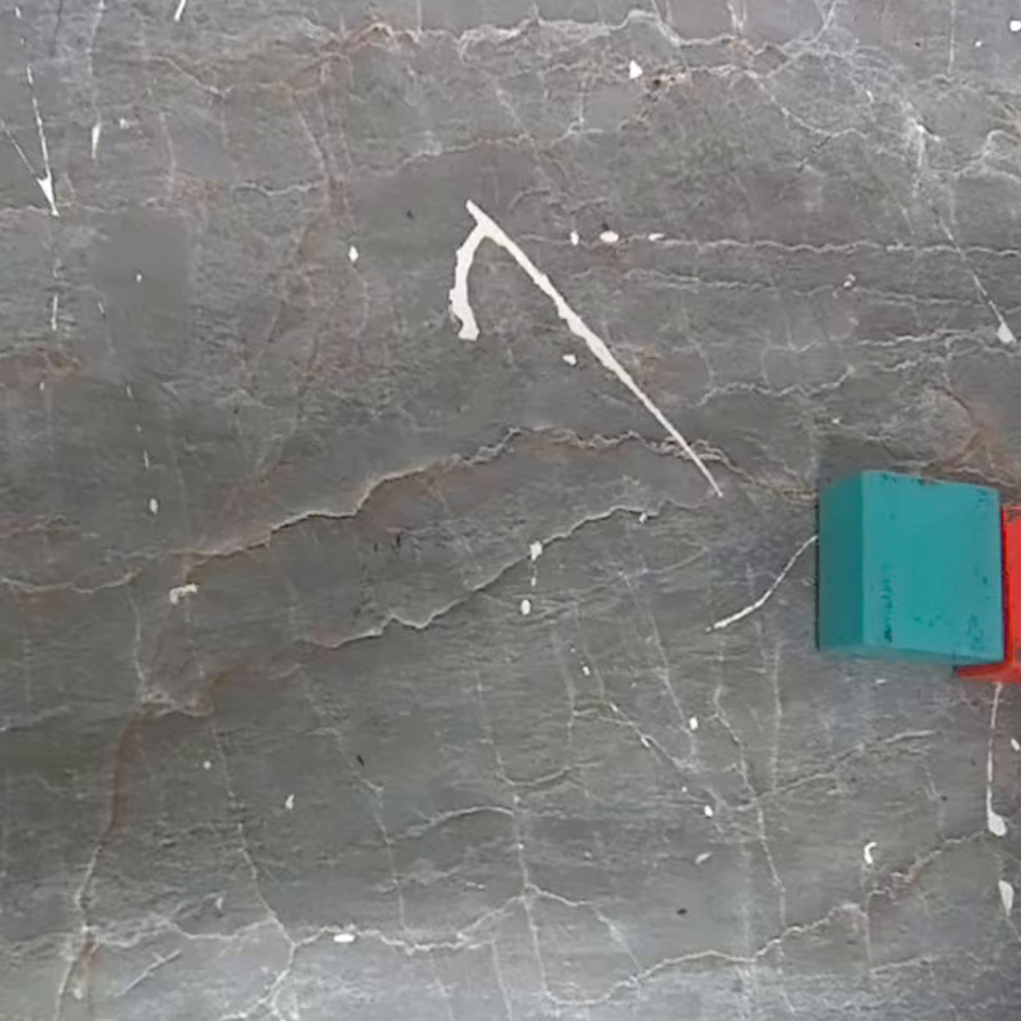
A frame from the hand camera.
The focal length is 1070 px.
Does the teal block at (914, 536) surpass 0.8 in in width? Answer yes or no.
Answer:
Yes
